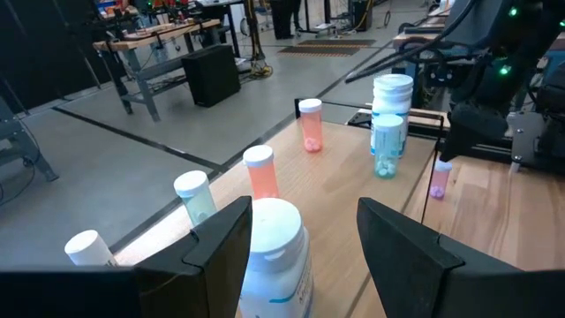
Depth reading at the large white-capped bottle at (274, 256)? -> About 0.13 m.
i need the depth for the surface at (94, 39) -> About 3.00 m.
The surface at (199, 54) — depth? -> About 3.02 m.
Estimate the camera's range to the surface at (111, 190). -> About 2.09 m.
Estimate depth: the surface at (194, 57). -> About 2.96 m.
